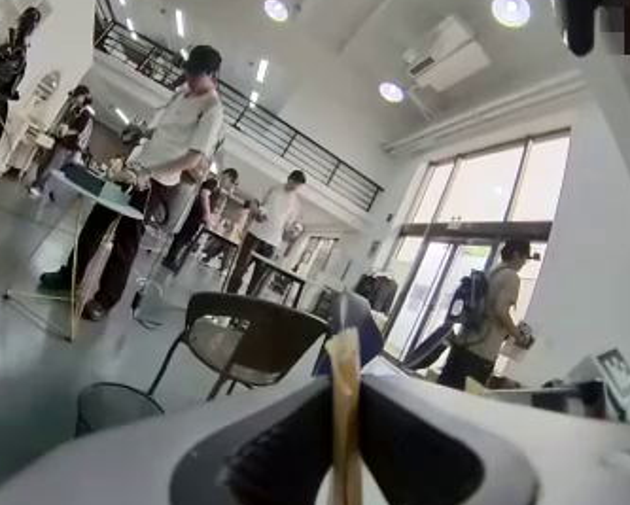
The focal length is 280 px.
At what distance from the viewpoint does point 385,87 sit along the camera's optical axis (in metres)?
4.578

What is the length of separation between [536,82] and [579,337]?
332.7cm

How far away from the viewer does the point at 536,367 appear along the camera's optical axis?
2173 mm

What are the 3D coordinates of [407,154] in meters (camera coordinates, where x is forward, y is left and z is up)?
(5.797, -1.999, 2.147)

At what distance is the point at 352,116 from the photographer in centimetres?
555.9

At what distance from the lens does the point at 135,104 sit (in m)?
4.294

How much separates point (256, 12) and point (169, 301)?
5.718 m

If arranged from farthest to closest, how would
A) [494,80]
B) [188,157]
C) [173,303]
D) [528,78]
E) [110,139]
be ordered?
1. [110,139]
2. [494,80]
3. [528,78]
4. [173,303]
5. [188,157]

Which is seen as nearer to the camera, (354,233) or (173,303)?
(173,303)

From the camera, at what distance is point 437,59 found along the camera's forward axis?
351.7cm

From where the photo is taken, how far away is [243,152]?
16.099 feet

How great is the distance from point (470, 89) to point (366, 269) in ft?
12.837

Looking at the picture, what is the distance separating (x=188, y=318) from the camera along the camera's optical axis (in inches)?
37.87

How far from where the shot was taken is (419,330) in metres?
4.162

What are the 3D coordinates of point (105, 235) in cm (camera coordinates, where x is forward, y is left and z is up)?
(129.8, 107.6, 8.1)

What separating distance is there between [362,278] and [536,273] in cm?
303.6

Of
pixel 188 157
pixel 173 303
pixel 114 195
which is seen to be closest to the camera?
pixel 114 195

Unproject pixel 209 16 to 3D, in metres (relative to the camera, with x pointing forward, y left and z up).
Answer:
(4.544, 2.188, 4.667)

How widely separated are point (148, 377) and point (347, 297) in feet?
3.203

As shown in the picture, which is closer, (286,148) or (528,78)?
(528,78)

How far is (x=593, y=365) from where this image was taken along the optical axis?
195 mm

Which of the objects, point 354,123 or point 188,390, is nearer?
point 188,390

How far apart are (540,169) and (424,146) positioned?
2505mm
